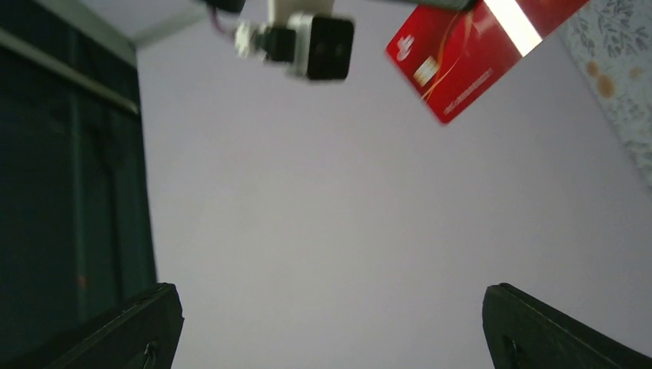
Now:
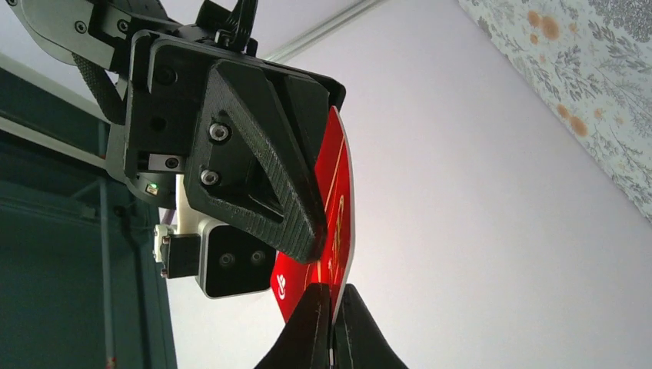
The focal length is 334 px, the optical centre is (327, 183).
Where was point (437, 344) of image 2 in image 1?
[425, 288]
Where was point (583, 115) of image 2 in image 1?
[614, 76]
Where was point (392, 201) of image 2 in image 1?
[397, 145]
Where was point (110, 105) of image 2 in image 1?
moved
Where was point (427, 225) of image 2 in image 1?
[430, 173]
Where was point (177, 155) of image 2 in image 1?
moved
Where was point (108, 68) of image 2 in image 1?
out of view
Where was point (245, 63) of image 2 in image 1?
moved
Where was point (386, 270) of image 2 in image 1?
[382, 214]
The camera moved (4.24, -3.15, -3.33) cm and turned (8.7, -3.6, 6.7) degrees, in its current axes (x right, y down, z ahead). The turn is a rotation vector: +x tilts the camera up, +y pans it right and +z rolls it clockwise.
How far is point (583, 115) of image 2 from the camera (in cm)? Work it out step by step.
Match in image 1: (614, 76)
Lens distortion: small
Corrected for the turn = (614, 76) rotated by (-8.7, 3.6, -6.7) degrees = (626, 91)
Shift in x = 626 - 583 = 43 px
Pixels from centre = 626 - 327 = 299 px
Depth = (focal length × move right - pixels from centre × move ahead) / shift = (334 × 4.24 - 299 × (-3.33)) / 43 = (1416.16 - (-995.67)) / 43 = 2411.83 / 43 = 56.1 cm
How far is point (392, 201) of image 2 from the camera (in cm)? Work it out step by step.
Match in image 1: (397, 145)
Lens distortion: small
Corrected for the turn = (397, 145) rotated by (-8.7, 3.6, -6.7) degrees = (417, 186)
Shift in x = 417 - 392 = 25 px
Pixels from centre = 417 - 327 = 90 px
Depth = (focal length × move right - pixels from centre × move ahead) / shift = (334 × 4.24 - 90 × (-3.33)) / 25 = (1416.16 - (-299.7)) / 25 = 1715.86 / 25 = 68.6 cm
